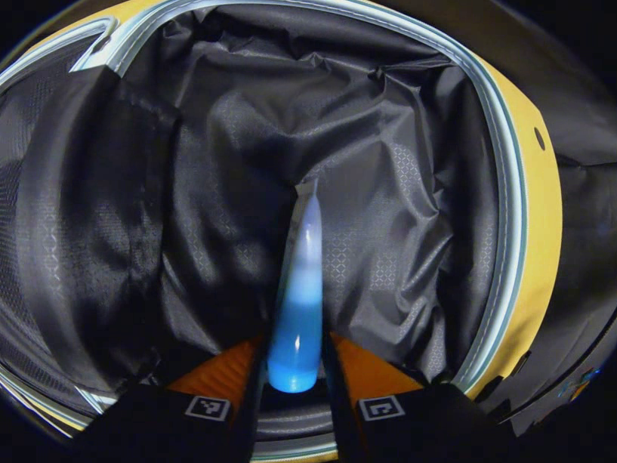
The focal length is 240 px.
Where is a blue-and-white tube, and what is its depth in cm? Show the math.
Position in the image: (302, 295)
Endpoints: (280, 284), (322, 291)
Size in pixels = √((322 − 280)² + (291 − 284)²) = 43 px
Physical size ≈ 2.0 cm
Distance from the camera = focal length × physical size / size in pixels = 240 × 2.0 / 43 = 11.2 cm
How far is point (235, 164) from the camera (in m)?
0.117
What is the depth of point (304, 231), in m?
0.106
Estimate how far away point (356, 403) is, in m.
0.064
